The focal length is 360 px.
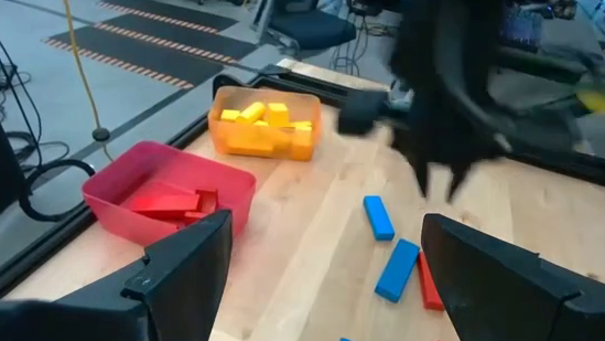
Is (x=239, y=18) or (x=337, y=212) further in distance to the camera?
(x=239, y=18)

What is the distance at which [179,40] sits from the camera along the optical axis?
2963 millimetres

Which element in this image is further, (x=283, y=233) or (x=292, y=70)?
(x=292, y=70)

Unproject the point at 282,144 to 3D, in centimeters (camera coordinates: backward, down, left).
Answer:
(-59.8, -4.4, 3.3)

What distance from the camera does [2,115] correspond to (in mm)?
1891

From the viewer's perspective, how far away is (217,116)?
2.033 feet

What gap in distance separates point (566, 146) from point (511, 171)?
46.1 centimetres

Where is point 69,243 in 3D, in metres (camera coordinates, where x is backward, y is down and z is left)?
(-0.430, 0.089, 0.285)

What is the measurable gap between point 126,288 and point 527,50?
4.077 feet

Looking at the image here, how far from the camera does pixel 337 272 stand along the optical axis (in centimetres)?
44.8

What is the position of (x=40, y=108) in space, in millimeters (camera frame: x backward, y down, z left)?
(-1992, -351, 1492)

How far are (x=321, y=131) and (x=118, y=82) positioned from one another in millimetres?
2098

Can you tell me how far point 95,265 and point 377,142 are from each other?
0.504 m

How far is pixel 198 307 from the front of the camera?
79 millimetres

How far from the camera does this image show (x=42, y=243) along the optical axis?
40.9cm

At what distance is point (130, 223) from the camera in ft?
1.364

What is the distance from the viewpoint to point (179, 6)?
3.640 m

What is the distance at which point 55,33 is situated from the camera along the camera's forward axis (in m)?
2.780

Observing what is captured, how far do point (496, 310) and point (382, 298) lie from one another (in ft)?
1.232

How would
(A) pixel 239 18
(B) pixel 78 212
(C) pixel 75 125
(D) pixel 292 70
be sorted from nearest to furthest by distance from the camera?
(B) pixel 78 212
(D) pixel 292 70
(C) pixel 75 125
(A) pixel 239 18

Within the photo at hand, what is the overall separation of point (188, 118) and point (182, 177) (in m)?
1.672

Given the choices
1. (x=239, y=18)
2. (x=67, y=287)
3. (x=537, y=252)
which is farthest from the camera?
(x=239, y=18)

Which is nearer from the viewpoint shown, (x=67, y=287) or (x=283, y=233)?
(x=67, y=287)
